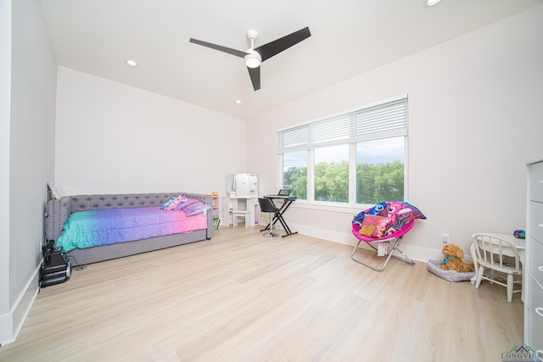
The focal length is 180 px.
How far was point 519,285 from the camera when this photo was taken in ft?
6.21

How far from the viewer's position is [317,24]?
6.95ft

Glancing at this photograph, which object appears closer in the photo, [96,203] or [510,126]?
[510,126]

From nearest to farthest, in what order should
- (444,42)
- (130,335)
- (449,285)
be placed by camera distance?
(130,335) → (449,285) → (444,42)

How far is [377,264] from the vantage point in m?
2.46

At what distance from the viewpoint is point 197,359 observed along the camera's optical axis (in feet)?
3.62

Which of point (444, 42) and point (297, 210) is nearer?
point (444, 42)

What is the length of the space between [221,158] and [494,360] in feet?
16.3

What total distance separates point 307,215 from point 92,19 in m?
4.18

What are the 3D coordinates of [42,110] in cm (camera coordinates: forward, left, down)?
(219, 272, -84)

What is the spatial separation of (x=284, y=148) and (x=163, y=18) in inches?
117

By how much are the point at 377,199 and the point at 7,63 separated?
4.08 m

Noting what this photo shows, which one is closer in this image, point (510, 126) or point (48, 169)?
point (510, 126)

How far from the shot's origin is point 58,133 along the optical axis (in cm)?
298

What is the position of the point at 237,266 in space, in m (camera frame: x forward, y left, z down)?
(2.35, 0.43, 1.09)

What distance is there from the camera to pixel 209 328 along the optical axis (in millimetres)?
1354

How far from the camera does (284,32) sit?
7.38ft

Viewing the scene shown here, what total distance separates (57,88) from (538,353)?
5681 mm

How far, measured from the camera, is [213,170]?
4.79m

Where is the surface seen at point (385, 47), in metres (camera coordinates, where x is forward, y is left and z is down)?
(2.48, -1.54, -1.79)

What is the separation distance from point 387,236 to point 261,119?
3.89 m

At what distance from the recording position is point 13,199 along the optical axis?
4.34 feet

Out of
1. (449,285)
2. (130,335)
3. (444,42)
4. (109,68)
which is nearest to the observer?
(130,335)
